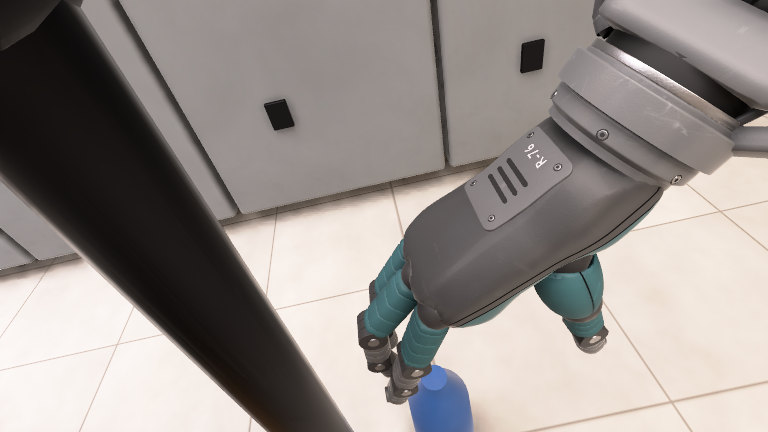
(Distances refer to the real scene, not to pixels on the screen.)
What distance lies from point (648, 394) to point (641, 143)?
83.5cm

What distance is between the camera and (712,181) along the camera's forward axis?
1111mm

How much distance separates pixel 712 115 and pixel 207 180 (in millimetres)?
1219

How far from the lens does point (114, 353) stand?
1046 millimetres

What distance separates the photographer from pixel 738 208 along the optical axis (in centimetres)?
102.5

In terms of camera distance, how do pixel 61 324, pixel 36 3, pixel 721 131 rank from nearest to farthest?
pixel 36 3
pixel 721 131
pixel 61 324

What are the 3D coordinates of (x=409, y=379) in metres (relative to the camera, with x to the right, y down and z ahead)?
(0.013, 0.085, 0.199)

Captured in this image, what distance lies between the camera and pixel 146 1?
2.771 feet

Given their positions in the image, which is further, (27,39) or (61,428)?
(61,428)

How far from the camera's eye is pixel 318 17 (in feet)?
2.982

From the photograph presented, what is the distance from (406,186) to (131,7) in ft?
2.906

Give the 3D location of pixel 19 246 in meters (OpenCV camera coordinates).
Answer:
(-1.178, 0.099, 1.244)

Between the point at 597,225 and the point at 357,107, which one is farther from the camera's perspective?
the point at 357,107

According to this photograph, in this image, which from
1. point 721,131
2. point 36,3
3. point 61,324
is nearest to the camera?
point 36,3

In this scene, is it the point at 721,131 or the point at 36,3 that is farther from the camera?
the point at 721,131

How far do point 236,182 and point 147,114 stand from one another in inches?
44.92

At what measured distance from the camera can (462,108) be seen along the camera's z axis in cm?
111.1

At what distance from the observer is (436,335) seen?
169 mm

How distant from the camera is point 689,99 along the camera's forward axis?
11.6 cm

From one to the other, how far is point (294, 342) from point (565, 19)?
1.104 meters

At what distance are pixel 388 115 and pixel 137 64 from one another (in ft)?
2.079

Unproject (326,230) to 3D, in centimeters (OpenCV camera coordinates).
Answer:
(-18.8, 4.7, 125.8)

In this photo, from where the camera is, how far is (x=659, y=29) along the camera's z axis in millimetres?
119
